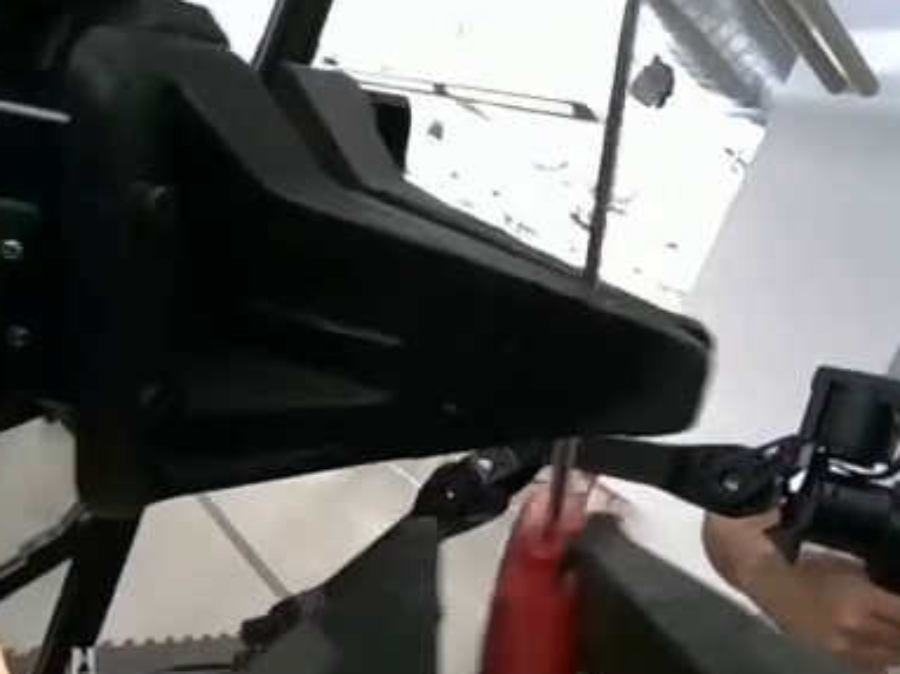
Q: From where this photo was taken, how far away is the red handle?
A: Somewhere near 10 cm.
